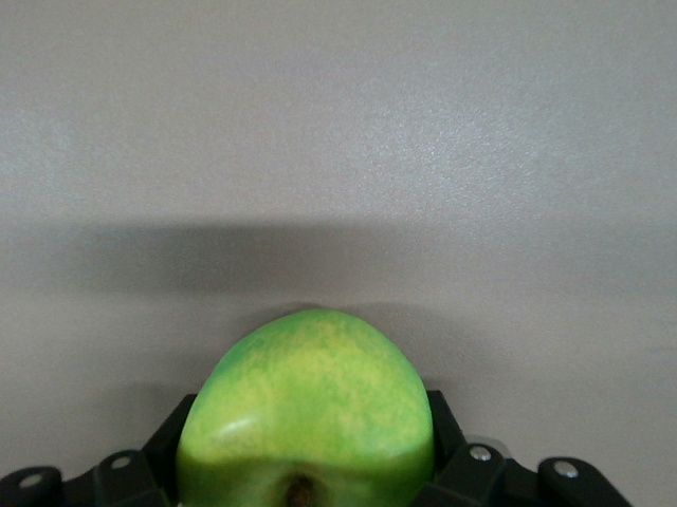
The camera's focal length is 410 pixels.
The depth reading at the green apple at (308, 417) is 4.2 inches.
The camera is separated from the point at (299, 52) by 5.9 inches.
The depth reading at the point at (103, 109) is 6.1 inches.
